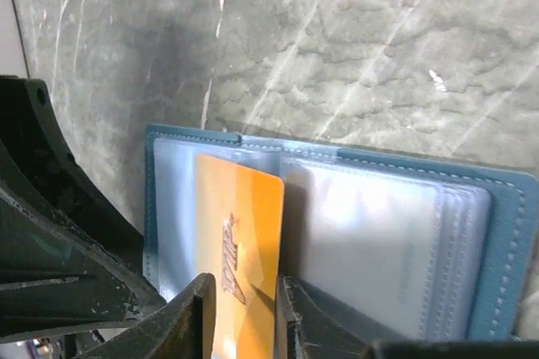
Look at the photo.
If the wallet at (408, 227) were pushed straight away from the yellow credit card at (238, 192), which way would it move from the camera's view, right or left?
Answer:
right
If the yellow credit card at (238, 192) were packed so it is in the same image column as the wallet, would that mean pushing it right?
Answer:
yes
